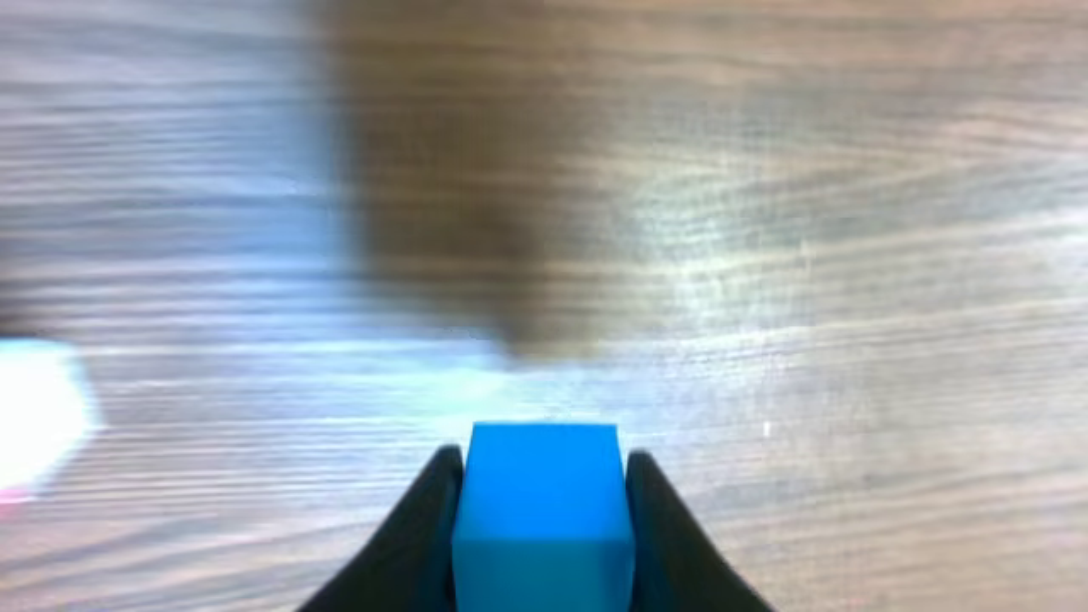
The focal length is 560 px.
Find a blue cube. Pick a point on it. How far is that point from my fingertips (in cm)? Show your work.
Where the fingertips would meet: at (543, 482), depth ≈ 9.9 cm
Blue cube: at (541, 529), depth ≈ 7.6 cm
Forward = object depth - fingertip depth = 7.6 - 9.9 = -2.3 cm
Right of the fingertips ≈ 0.0 cm
Down from the fingertips ≈ -0.1 cm
Distance = √(forward² + right² + down²) = √((-2.3)² + 0.0² + (-0.1)²) = 2.3 cm
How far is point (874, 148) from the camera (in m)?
0.118
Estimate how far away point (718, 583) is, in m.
0.063
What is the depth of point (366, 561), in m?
0.065
